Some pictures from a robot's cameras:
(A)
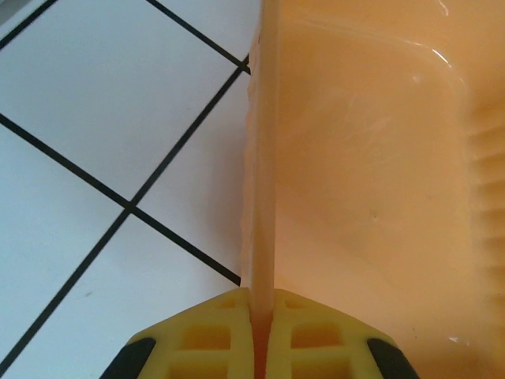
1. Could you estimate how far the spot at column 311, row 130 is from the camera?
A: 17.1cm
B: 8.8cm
A
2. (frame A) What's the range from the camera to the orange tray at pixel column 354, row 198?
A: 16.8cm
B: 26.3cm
A
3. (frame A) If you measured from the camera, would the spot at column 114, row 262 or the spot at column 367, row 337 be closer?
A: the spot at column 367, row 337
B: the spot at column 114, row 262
A
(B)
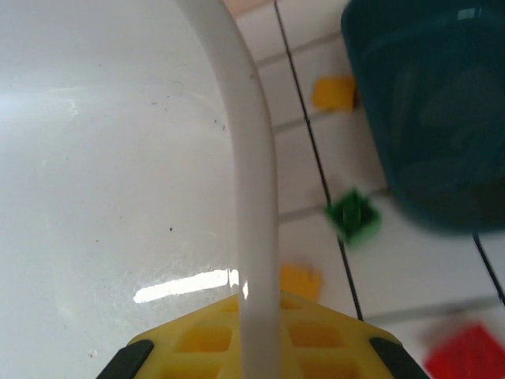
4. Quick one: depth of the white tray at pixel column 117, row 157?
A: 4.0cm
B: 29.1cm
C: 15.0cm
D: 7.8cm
C
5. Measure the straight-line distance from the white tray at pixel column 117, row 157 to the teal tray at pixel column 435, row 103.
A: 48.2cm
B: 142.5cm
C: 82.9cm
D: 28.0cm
D
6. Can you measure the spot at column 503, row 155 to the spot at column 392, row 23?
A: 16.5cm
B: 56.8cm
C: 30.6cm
A
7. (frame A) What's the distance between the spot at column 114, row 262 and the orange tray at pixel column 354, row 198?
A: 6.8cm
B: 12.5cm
B
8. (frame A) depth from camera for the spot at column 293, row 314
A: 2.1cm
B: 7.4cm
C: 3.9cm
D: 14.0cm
B
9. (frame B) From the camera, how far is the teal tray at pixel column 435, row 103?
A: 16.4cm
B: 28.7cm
B
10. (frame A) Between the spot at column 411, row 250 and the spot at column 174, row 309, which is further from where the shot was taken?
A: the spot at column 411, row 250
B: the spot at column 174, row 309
A
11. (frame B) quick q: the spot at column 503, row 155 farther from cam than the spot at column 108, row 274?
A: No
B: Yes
B
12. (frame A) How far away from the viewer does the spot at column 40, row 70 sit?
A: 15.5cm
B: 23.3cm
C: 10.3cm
A
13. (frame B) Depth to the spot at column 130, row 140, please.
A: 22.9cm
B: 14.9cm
B
